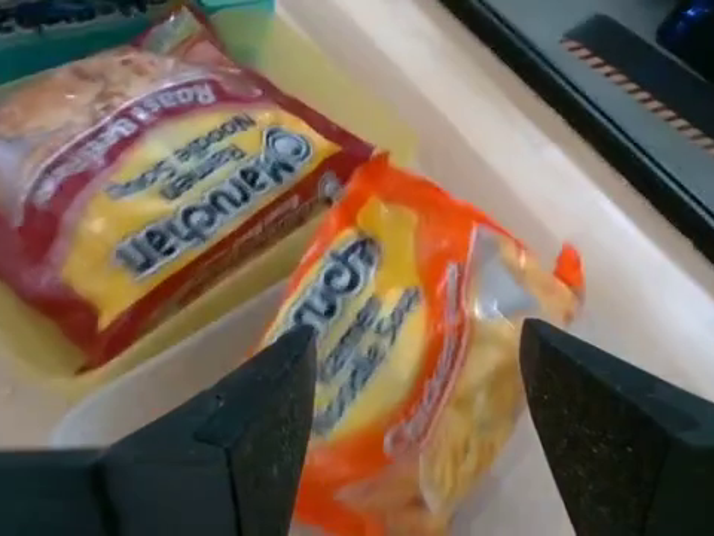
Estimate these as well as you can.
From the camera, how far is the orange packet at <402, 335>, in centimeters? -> 17.8 cm
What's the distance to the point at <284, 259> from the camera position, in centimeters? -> 19.9 cm
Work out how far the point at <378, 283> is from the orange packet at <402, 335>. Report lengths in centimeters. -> 2.1 cm
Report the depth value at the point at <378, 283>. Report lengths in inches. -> 7.2 in
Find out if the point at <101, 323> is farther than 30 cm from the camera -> no
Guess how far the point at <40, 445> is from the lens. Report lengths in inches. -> 7.8 in
